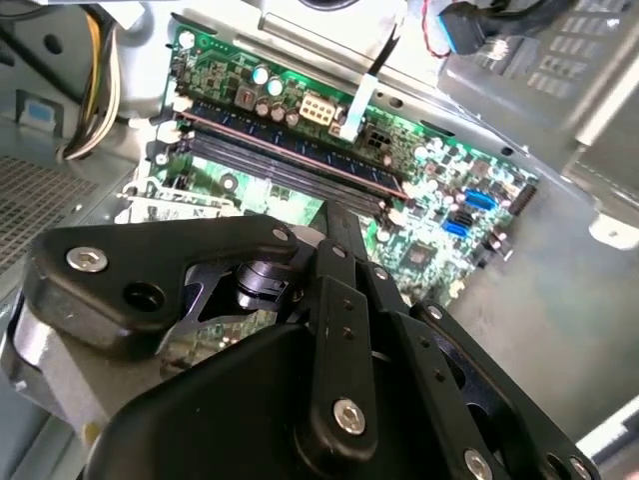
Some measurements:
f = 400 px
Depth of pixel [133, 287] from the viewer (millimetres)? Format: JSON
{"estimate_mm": 70}
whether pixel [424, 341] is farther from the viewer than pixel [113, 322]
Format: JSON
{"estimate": true}
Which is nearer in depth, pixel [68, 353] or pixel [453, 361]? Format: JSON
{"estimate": "pixel [68, 353]"}
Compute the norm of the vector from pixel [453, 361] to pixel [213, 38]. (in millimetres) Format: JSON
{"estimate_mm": 204}
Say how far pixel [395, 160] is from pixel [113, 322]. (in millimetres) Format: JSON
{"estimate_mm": 220}
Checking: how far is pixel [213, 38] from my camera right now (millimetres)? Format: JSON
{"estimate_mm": 216}
